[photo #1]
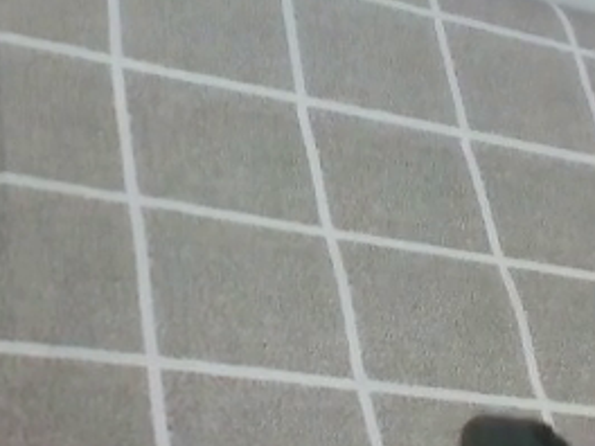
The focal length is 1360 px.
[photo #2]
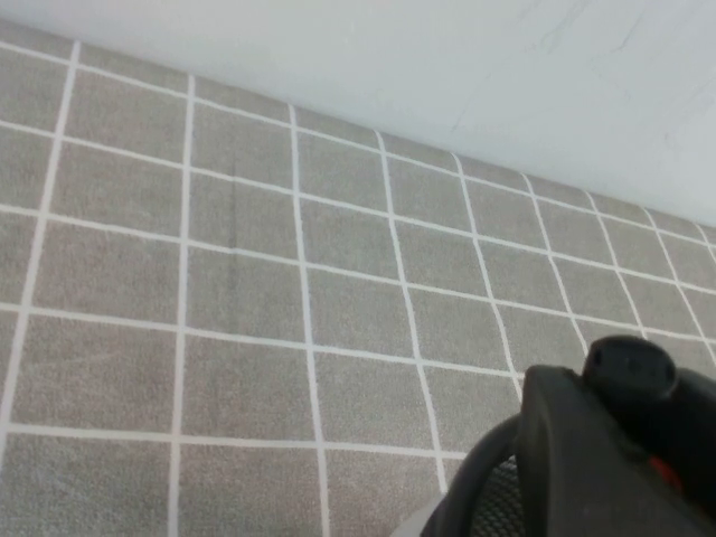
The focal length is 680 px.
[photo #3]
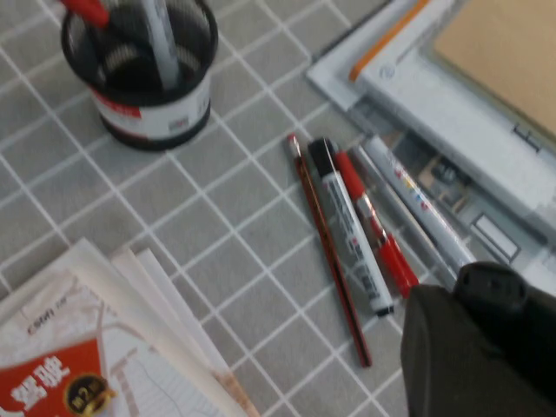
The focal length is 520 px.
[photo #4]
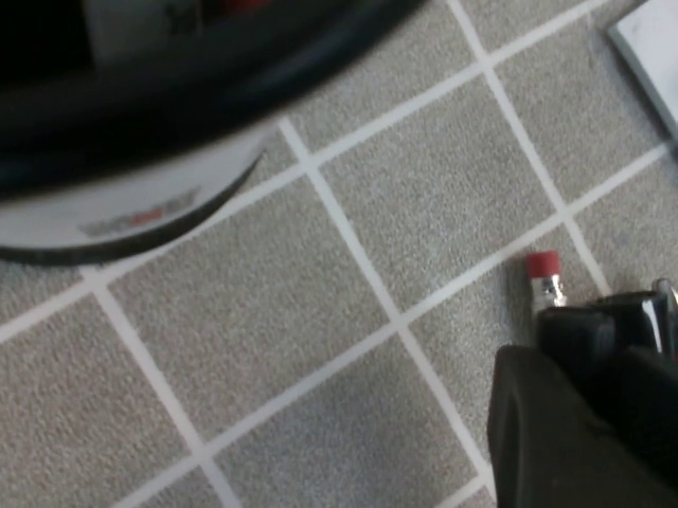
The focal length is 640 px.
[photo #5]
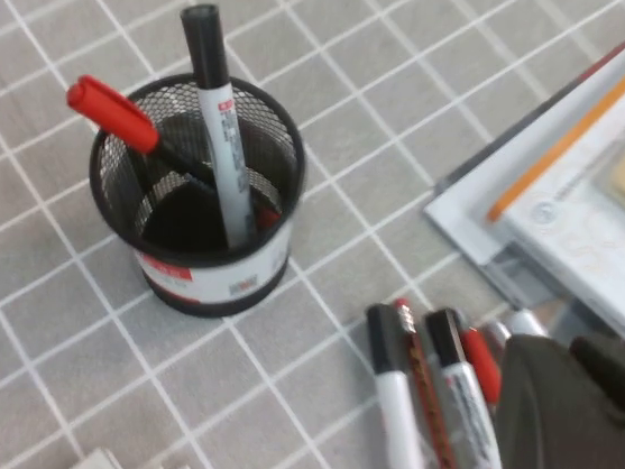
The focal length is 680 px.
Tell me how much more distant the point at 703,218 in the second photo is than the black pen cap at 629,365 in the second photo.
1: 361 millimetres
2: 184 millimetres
1: 361 millimetres
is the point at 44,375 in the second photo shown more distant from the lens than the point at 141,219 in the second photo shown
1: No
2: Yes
1: No
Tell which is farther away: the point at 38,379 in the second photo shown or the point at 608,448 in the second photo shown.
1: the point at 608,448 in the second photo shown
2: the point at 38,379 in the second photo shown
2: the point at 38,379 in the second photo shown
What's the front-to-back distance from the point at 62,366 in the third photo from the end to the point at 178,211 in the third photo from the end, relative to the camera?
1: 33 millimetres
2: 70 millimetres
2: 70 millimetres
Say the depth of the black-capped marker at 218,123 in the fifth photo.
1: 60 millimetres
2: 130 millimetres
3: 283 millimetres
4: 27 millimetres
3: 283 millimetres
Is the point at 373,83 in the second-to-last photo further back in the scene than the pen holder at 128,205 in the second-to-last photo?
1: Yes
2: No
1: Yes
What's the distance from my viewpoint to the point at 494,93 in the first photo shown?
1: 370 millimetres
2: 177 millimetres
1: 370 millimetres
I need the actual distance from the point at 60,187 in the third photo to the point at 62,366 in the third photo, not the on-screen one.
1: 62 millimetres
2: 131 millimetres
2: 131 millimetres
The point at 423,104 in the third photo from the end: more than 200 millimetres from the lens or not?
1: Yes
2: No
1: Yes
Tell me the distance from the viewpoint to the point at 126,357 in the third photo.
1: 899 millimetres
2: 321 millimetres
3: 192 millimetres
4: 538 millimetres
2: 321 millimetres
